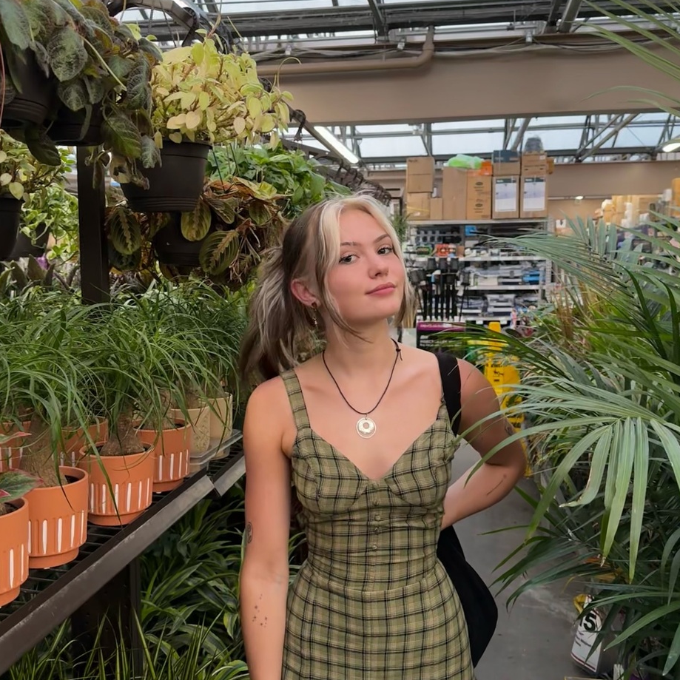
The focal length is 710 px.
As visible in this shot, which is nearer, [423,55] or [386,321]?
[386,321]

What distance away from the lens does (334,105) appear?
23.7 ft

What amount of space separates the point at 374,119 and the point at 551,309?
420cm

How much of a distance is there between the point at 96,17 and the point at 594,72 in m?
6.57

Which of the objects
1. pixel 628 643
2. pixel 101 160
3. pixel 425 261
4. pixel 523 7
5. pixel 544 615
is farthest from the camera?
pixel 425 261

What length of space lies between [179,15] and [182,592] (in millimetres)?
1570

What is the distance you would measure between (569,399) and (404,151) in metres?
11.7

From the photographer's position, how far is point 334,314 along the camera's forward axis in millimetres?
1292

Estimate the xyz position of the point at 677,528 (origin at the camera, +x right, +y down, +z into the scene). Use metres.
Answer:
(0.47, 0.26, 1.00)

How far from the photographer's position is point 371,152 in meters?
12.1

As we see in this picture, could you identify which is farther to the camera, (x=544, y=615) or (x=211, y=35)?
(x=544, y=615)

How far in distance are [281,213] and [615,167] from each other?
1173cm

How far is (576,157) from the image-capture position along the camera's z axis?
1255cm

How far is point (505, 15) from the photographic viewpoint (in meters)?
6.24

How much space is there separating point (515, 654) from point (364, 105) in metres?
5.61

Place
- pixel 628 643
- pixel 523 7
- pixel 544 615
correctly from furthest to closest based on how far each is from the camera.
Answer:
pixel 523 7 > pixel 544 615 > pixel 628 643

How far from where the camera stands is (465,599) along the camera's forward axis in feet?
4.51

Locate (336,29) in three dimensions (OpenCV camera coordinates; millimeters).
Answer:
(-34, -2774, 6387)

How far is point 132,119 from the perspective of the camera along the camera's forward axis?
1174 millimetres

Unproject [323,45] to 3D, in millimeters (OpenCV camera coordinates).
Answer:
(-158, -2840, 6882)

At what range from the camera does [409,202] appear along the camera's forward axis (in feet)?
25.6

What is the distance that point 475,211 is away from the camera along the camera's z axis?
7.38 meters

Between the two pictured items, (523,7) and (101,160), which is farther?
(523,7)
